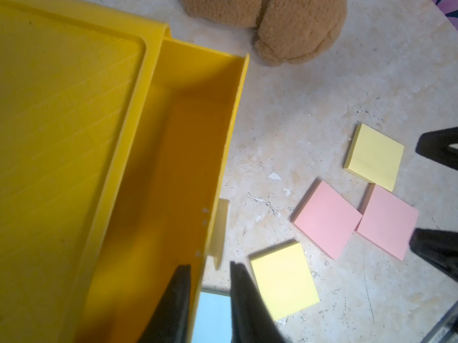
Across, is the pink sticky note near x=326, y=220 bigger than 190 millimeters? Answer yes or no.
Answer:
No.
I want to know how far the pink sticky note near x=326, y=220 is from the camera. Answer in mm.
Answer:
317 millimeters.
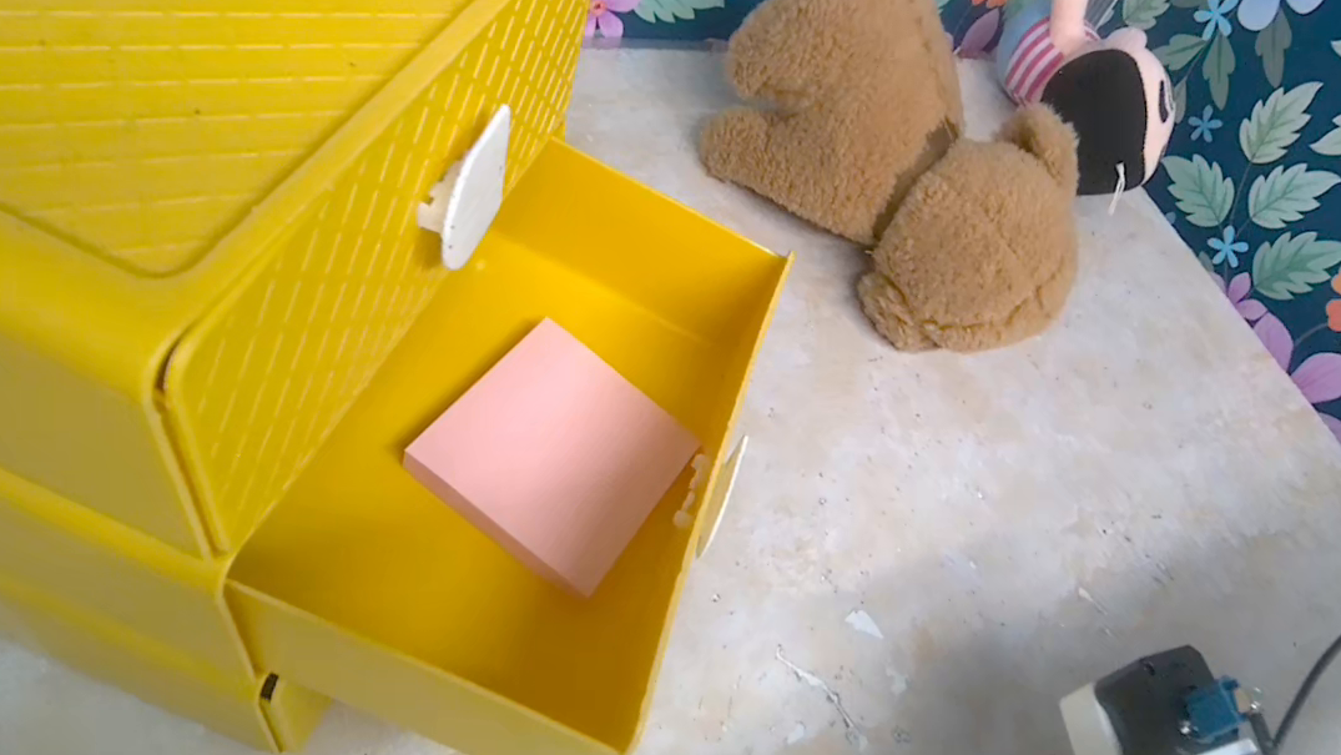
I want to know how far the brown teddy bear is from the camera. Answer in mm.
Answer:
474 millimeters.
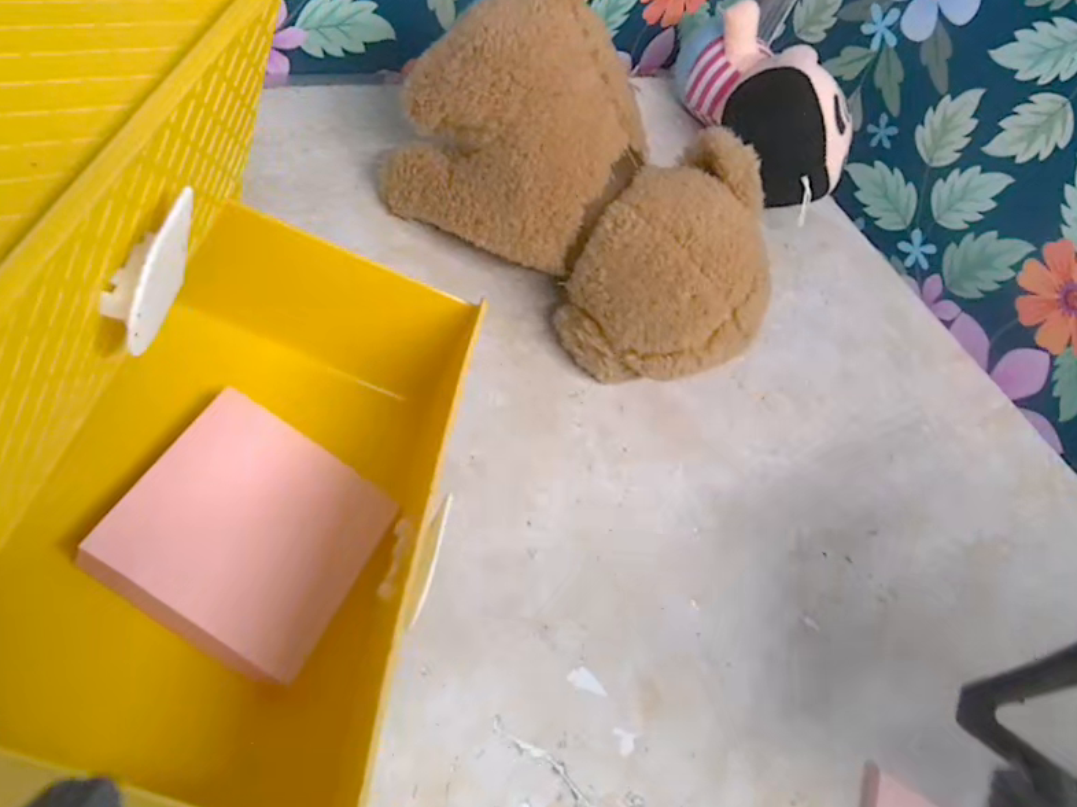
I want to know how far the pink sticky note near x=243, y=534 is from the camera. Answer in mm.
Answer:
304 millimeters.
